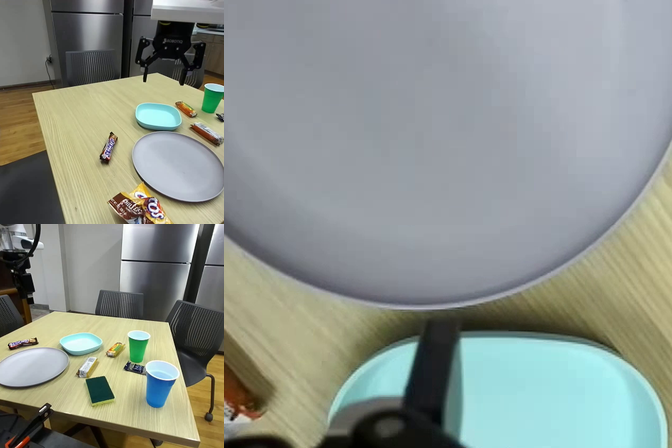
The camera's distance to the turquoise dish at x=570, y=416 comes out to 44 cm.
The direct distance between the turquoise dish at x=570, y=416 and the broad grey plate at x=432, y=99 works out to 20 cm.
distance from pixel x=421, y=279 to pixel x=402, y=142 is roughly 7 cm
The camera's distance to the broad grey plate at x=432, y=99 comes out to 38 cm.
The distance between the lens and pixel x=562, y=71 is 37 cm.
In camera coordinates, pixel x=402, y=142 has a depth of 39 cm.
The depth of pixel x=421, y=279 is 41 cm.
